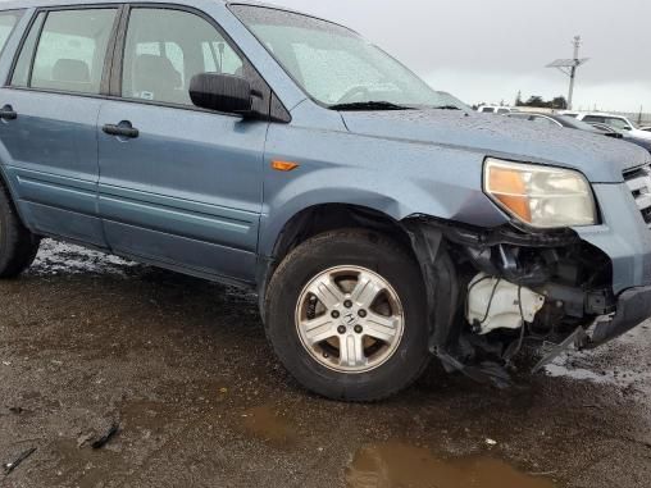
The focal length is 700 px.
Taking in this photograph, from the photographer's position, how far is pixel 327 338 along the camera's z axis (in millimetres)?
3299

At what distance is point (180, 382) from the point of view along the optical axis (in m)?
3.45

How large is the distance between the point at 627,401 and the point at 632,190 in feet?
3.63

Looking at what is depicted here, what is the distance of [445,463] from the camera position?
9.21ft

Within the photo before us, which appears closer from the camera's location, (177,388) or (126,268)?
(177,388)

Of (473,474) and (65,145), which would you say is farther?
(65,145)

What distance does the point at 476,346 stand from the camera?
3131 mm

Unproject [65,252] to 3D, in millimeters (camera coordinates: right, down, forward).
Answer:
(-2238, 77, 6015)

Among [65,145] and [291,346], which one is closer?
[291,346]

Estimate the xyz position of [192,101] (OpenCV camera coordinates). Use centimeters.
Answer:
(-65, -70, 343)

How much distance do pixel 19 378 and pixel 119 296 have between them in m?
1.45

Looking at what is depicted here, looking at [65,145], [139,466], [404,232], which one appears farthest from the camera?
[65,145]

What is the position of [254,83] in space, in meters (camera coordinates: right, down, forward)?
(-0.35, -0.79, 3.45)

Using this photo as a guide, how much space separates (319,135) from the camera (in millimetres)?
3248

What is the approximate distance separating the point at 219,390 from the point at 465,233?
1.40m

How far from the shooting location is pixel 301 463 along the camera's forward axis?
2751mm

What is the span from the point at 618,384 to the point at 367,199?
1761mm

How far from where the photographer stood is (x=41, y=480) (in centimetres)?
253

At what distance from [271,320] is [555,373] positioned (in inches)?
63.7

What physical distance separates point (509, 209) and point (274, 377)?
4.86 ft

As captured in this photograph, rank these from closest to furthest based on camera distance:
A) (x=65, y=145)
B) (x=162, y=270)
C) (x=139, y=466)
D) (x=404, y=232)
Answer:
1. (x=139, y=466)
2. (x=404, y=232)
3. (x=65, y=145)
4. (x=162, y=270)

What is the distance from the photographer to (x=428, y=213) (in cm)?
292

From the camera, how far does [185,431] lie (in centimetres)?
295
